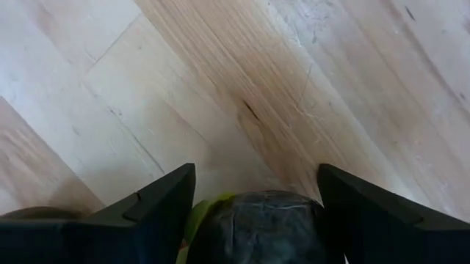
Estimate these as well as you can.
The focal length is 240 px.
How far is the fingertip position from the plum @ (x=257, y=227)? 39 mm
